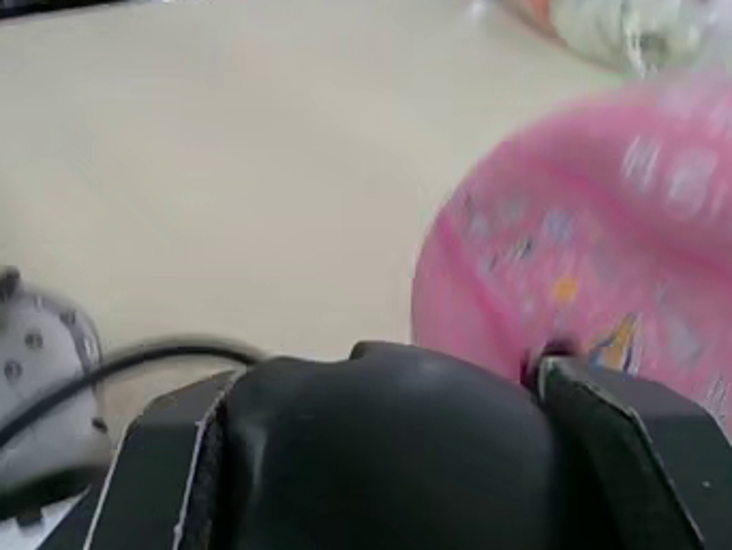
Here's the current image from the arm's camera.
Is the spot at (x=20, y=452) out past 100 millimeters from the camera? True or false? True
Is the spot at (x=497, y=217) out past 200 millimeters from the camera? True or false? True
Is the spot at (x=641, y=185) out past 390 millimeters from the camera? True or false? False
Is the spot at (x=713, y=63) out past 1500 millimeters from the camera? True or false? False
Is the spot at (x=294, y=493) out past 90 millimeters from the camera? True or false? False
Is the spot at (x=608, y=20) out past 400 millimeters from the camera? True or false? True
